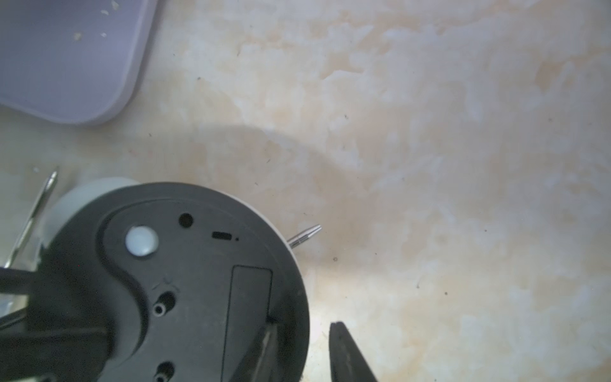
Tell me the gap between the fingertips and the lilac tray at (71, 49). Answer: 0.195 metres
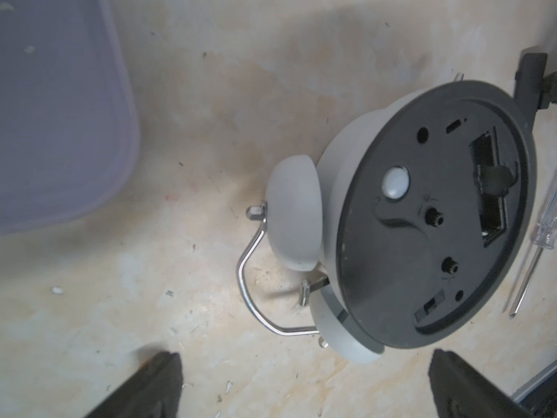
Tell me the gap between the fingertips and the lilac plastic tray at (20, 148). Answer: 0.122 metres
